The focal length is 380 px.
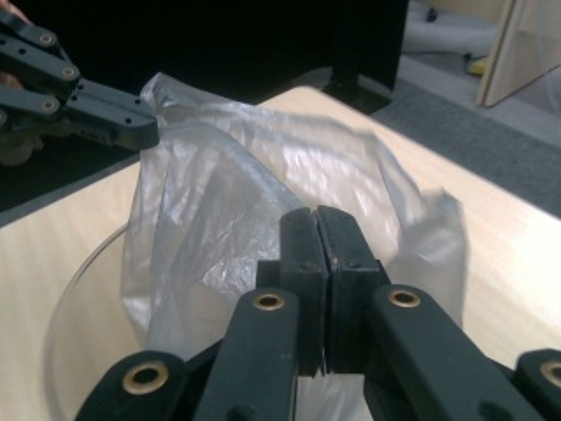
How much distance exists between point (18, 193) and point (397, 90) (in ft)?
5.171

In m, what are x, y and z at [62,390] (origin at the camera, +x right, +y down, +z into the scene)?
(-0.188, 0.155, 0.325)

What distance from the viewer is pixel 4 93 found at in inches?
6.88

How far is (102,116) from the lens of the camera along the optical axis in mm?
179

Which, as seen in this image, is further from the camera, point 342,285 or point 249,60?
point 249,60

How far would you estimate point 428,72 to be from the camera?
1865 millimetres

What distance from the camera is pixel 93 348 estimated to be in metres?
0.349

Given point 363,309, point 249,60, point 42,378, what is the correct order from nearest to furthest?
point 363,309
point 42,378
point 249,60

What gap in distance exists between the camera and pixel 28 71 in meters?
0.186

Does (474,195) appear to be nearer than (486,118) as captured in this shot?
Yes

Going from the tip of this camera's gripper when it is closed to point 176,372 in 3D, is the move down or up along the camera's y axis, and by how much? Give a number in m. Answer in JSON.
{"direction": "down", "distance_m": 0.018}

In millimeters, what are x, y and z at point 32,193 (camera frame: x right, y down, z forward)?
(-775, -52, 1180)

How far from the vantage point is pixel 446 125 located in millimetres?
1569

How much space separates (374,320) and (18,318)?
1.406ft

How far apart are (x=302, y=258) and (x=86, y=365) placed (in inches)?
13.18

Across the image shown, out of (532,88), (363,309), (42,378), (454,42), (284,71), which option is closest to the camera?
(363,309)

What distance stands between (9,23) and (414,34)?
7.791 ft

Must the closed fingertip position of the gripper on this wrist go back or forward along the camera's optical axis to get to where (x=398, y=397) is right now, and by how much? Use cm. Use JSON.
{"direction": "back", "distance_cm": 4.8}

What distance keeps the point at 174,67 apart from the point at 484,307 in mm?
1140

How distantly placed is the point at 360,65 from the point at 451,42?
0.831 m

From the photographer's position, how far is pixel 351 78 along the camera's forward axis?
1627 mm

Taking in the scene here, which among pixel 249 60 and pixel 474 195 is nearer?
pixel 474 195

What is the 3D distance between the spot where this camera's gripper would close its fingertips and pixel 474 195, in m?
0.384

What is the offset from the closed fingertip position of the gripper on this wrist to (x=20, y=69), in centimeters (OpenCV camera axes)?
(-13.6, -7.6, 7.3)

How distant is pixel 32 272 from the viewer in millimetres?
421

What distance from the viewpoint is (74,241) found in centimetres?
44.7

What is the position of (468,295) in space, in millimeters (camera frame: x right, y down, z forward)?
(171, 77, 346)
